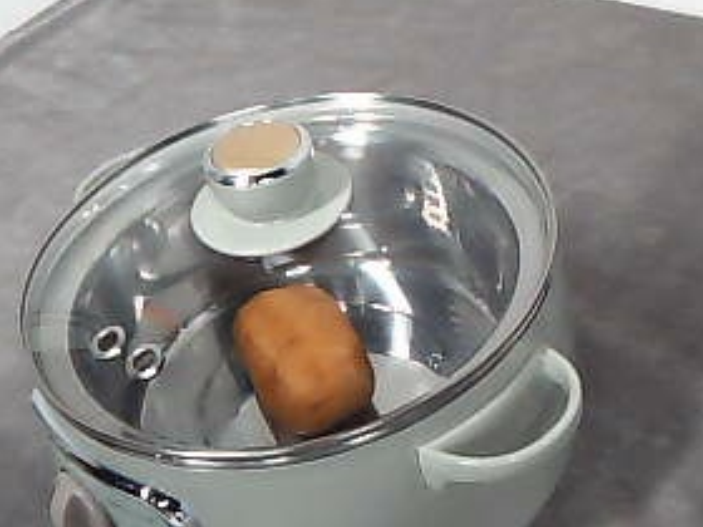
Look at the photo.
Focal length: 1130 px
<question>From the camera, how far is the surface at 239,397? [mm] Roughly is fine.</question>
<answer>601 millimetres.</answer>
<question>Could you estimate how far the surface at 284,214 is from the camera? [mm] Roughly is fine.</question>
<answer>473 millimetres.</answer>
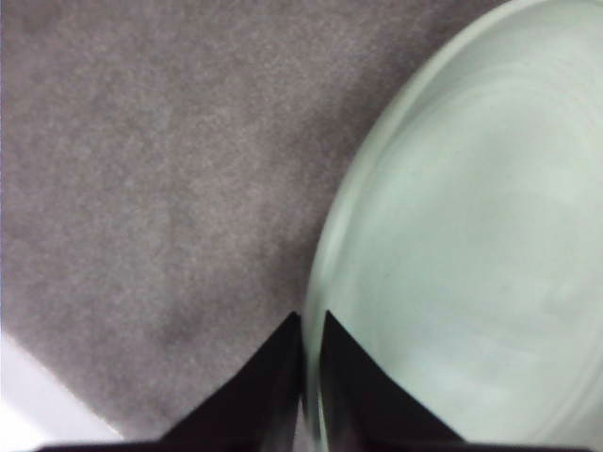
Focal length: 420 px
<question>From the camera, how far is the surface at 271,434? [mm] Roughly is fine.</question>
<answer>69 millimetres.</answer>
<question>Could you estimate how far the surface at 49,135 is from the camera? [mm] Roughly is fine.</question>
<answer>149 millimetres.</answer>
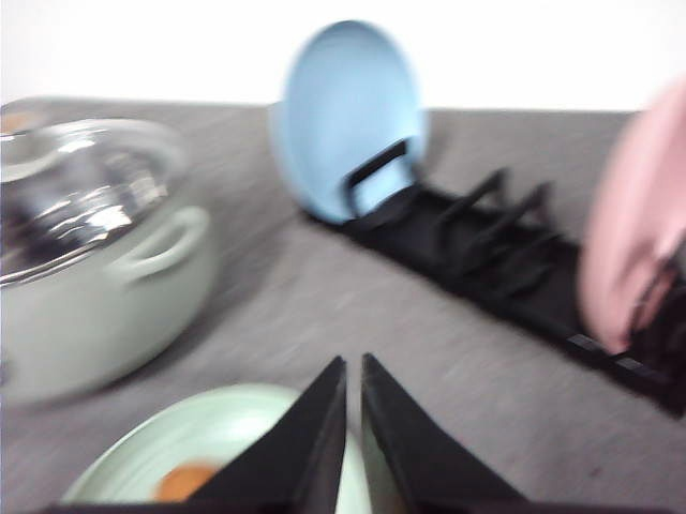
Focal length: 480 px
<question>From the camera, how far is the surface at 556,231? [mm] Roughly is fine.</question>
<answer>464 millimetres.</answer>
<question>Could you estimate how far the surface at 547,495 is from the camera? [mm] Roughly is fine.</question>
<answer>312 millimetres.</answer>
